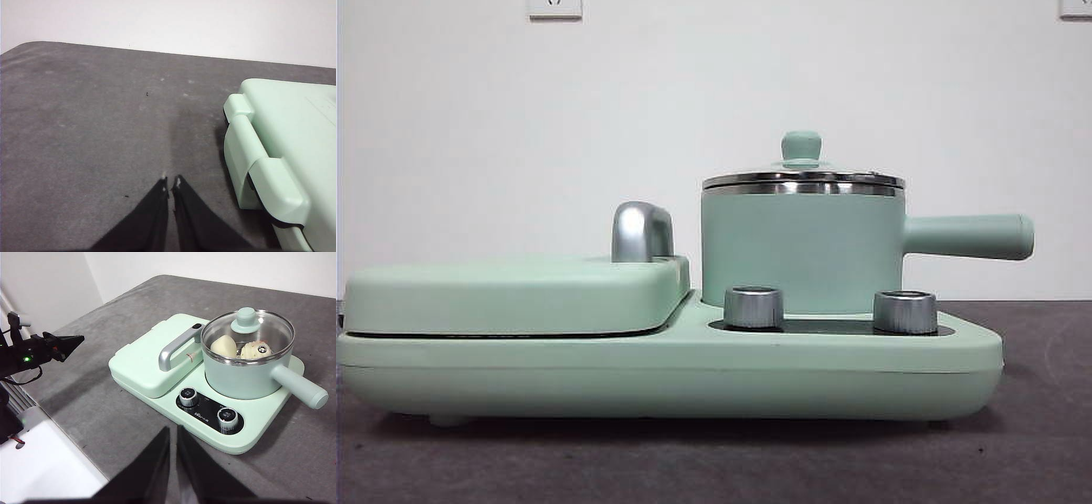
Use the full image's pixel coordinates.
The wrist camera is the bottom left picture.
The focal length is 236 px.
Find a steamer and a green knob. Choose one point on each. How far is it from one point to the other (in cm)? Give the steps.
Steamer: at (246, 375), depth ~ 38.3 cm
Green knob: at (246, 318), depth ~ 38.9 cm
Offset in the image plane ~ 9.4 cm
Depth offset = 38.9 - 38.3 = 0.6 cm
Straight-line distance = sqrt(offset in the image plane**2 + depth offset**2) = sqrt(9.4**2 + 0.6**2) = 9.4 cm
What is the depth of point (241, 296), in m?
0.83
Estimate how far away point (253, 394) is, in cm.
41.3
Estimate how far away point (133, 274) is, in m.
1.29
